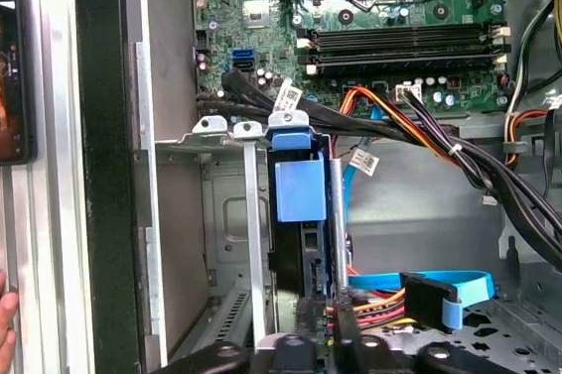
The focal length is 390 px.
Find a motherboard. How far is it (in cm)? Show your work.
Pixel: (328, 5)
Edges: (195, 15), (503, 15)
Apparent size = 503 - 195 = 308 px
Physical size: about 24.3 cm
Distance from the camera = focal length * physical size / apparent size = 390 * 24.3 / 308 = 30.8 cm
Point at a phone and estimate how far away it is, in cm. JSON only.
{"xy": [8, 121], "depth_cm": 32.1}
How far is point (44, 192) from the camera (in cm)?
33.4
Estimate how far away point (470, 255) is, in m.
0.32
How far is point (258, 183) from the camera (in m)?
0.18
